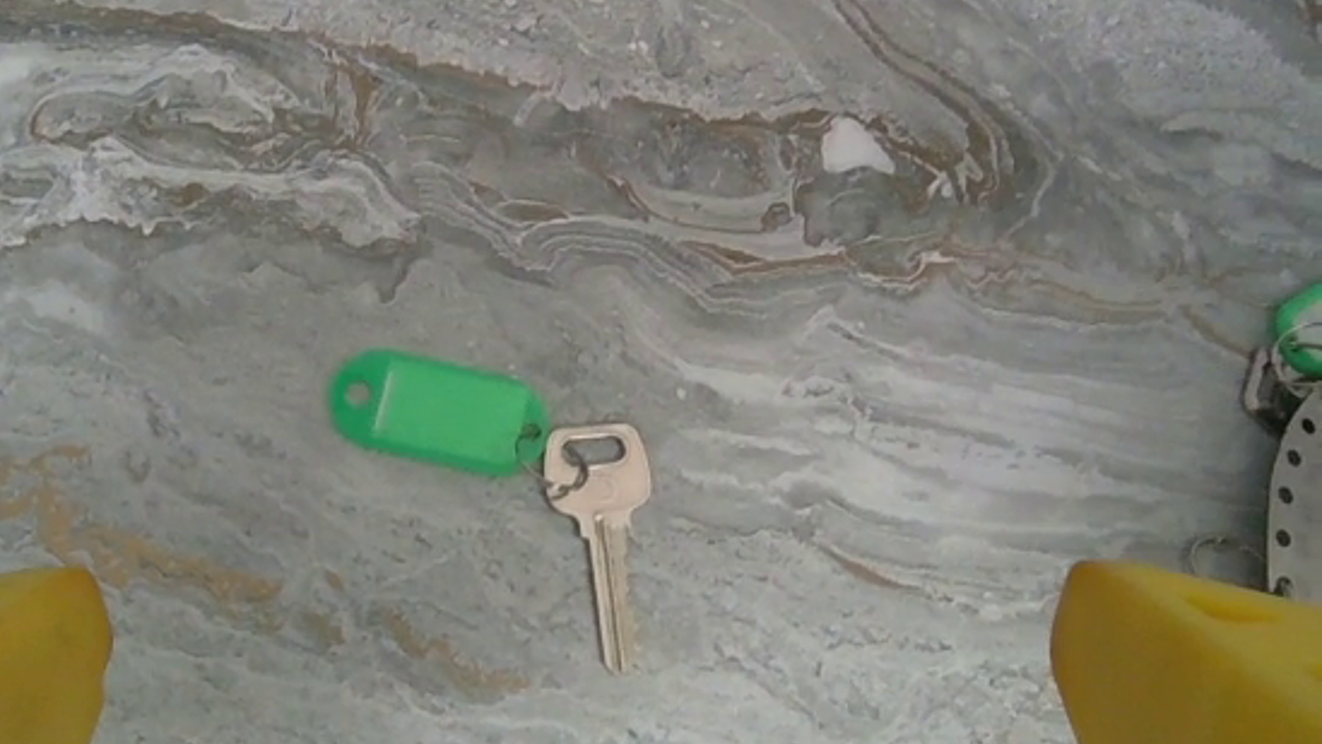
Seen from the camera, the silver key near (603, 523) lies at a depth of 21.0 cm.
Seen from the camera, the green plastic tag near (437, 412) lies at a depth of 21.0 cm.
Lengthwise, the green plastic tag near (437, 412) comes in at around 4.9 cm.
The width across the green plastic tag near (437, 412) works out to 2.2 cm.
distance from the green plastic tag near (437, 412) to the silver key near (603, 523) is roughly 4.4 cm
